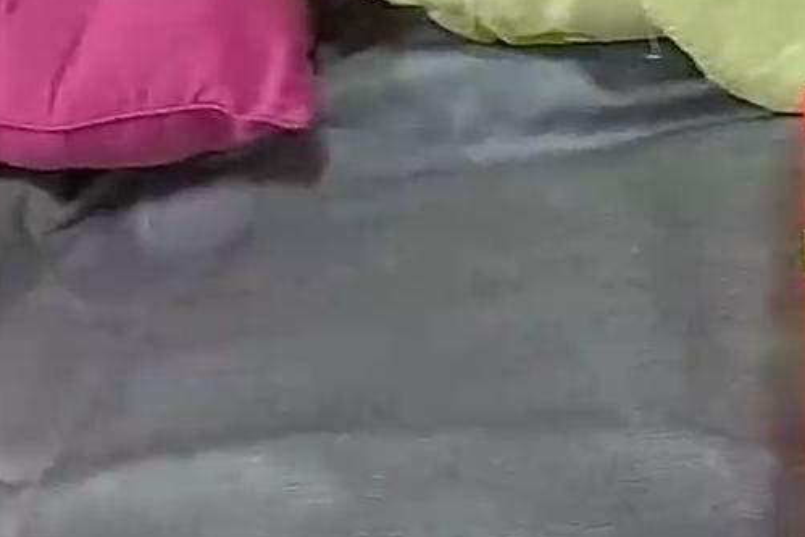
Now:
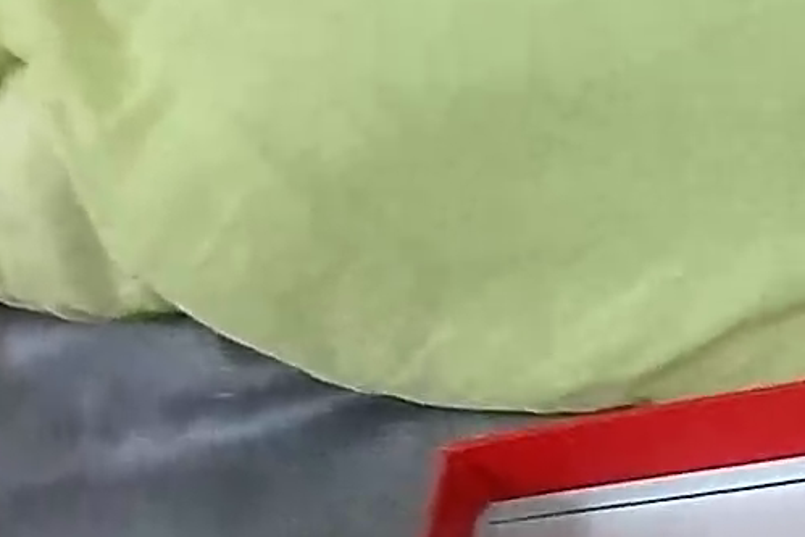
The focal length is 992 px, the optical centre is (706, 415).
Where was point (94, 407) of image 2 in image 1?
[465, 115]
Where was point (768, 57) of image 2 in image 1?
out of view
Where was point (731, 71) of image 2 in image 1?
out of view
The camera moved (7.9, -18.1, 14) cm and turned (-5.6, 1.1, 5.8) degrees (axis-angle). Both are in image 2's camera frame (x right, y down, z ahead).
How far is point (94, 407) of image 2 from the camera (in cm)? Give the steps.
Same point in image 1: (465, 115)
Lens distortion: too large to triangulate
Estimated depth ≈ 31.8 cm
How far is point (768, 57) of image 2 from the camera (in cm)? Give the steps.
Same point in image 1: out of view, so can't triangulate
Estimated depth ≈ 21.4 cm
